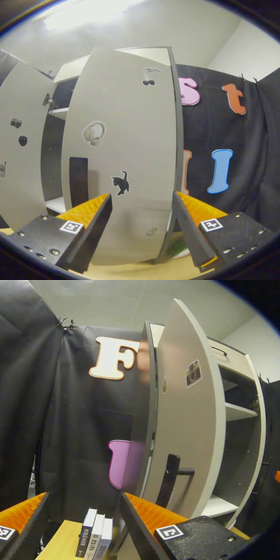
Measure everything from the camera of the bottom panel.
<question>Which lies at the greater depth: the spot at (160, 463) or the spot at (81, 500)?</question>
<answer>The spot at (81, 500)</answer>
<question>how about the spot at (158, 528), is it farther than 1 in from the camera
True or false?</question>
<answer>True</answer>
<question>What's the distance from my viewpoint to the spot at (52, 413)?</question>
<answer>Approx. 23.4 in</answer>
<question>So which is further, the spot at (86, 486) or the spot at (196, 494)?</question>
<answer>The spot at (86, 486)</answer>
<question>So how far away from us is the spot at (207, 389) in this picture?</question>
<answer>Approx. 6.6 in</answer>
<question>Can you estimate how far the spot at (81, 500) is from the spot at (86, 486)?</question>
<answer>Approx. 4.1 in</answer>
